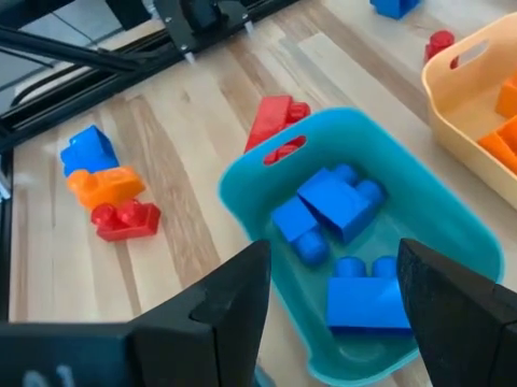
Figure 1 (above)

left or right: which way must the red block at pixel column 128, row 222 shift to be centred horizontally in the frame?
right
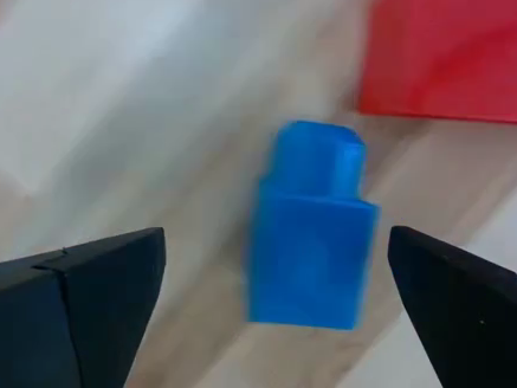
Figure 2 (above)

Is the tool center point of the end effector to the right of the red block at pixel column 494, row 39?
No
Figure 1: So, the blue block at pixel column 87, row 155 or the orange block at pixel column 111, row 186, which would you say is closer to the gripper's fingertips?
orange block
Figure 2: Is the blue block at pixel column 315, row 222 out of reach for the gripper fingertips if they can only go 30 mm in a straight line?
No
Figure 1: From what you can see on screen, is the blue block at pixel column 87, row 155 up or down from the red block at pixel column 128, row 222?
up
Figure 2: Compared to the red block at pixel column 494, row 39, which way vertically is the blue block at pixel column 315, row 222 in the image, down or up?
down
